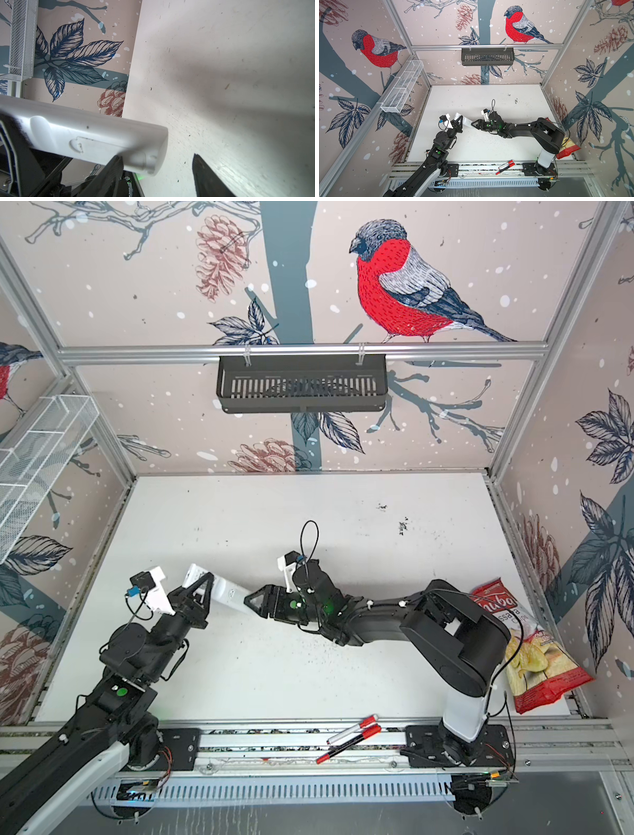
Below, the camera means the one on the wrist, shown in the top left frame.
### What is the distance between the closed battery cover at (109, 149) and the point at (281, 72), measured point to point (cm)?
16.6

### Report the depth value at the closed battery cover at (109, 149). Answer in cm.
9.0

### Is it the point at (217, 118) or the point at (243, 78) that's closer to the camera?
point at (243, 78)

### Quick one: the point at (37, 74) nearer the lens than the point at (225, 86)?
nope

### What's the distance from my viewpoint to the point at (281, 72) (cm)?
10.2

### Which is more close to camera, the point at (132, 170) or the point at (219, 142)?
point at (132, 170)

